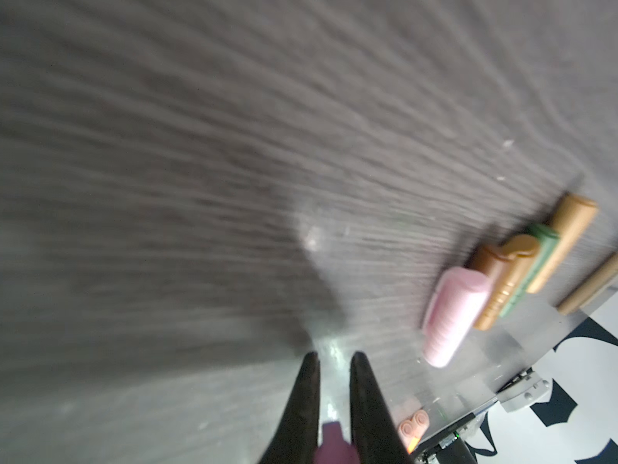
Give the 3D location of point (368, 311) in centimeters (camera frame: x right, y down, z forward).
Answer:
(2.3, 2.8, 9.7)

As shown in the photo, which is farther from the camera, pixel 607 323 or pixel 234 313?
pixel 607 323

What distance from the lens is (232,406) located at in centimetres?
9.9

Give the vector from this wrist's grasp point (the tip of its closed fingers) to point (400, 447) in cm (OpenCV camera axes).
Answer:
(1.2, -0.3, -3.8)

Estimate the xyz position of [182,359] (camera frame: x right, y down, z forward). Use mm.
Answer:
(-33, 31, 73)

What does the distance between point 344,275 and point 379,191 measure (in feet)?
0.09

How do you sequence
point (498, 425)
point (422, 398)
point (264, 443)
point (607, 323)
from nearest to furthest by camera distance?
point (264, 443) → point (422, 398) → point (607, 323) → point (498, 425)

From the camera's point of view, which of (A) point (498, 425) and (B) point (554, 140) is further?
(A) point (498, 425)

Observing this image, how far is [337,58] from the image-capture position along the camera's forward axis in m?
0.04

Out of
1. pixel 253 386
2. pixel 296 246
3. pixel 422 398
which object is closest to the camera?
pixel 296 246

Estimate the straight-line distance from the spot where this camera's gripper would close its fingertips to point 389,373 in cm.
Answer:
7.7

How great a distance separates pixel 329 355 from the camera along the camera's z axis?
10.7cm

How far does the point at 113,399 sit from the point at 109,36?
7.6 cm

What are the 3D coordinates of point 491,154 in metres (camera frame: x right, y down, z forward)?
(0.055, -0.022, 0.072)

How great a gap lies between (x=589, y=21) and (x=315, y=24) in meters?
0.07

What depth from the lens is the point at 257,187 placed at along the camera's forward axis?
0.05 metres

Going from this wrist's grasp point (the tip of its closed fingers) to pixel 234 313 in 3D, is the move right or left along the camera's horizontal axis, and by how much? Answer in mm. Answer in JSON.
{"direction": "left", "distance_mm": 28}

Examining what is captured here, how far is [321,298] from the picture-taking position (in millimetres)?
81

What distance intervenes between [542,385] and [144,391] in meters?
0.75

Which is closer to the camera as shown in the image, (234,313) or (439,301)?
(234,313)

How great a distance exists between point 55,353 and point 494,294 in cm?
15.3

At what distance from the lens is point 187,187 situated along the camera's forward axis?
46 mm

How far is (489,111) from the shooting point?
61 mm

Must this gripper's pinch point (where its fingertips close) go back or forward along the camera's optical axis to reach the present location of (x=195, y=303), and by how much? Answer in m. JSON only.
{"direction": "back", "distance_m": 0.033}

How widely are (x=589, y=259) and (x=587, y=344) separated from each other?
0.58 m

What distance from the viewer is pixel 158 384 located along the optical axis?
7.5cm

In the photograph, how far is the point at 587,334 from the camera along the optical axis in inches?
21.94
